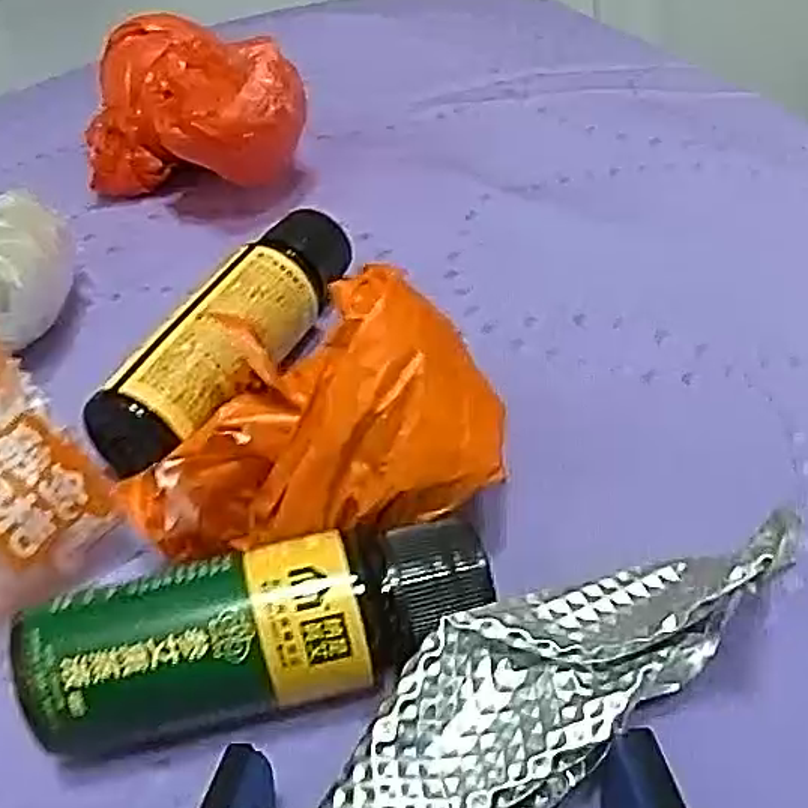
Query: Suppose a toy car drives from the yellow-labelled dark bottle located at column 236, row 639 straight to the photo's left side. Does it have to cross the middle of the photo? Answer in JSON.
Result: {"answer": "no"}
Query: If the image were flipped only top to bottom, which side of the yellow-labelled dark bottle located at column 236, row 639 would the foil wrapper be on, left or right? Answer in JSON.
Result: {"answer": "right"}
